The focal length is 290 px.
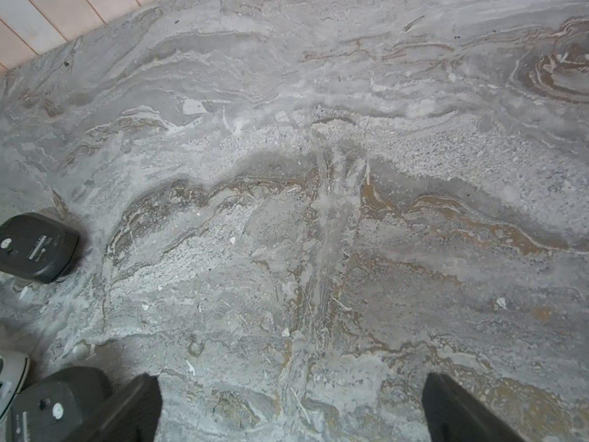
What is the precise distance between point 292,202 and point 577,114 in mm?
220

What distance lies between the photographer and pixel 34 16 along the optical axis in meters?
0.44

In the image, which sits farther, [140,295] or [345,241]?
[140,295]

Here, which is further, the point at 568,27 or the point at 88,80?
the point at 88,80

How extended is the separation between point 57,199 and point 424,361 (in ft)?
1.33

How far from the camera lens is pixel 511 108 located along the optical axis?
22.6 centimetres

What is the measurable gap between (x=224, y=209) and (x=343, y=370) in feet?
0.53

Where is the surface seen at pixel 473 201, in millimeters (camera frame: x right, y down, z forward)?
(130, -13, 210)

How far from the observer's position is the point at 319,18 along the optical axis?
1.045ft

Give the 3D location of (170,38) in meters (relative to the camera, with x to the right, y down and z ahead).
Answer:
(-0.164, -0.224, 0.383)

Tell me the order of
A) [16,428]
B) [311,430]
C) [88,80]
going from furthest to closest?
[88,80] > [16,428] > [311,430]

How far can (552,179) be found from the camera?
20.1 cm

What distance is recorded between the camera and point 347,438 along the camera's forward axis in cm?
18.1

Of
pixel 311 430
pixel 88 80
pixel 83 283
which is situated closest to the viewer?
pixel 311 430

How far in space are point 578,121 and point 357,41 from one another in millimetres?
193

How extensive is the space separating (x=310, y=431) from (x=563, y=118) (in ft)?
0.90

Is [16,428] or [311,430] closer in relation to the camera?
[311,430]

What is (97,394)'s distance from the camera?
209 mm

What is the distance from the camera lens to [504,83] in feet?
0.77

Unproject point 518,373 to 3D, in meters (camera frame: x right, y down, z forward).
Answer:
(0.133, 0.084, 0.170)

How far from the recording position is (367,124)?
0.842 ft

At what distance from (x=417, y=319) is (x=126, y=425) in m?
0.17

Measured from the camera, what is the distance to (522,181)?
206mm
